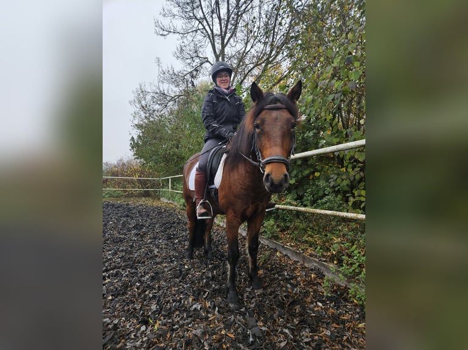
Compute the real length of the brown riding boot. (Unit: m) 0.44 m
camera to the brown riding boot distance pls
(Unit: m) 2.25 m
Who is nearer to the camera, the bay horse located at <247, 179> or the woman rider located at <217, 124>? the bay horse
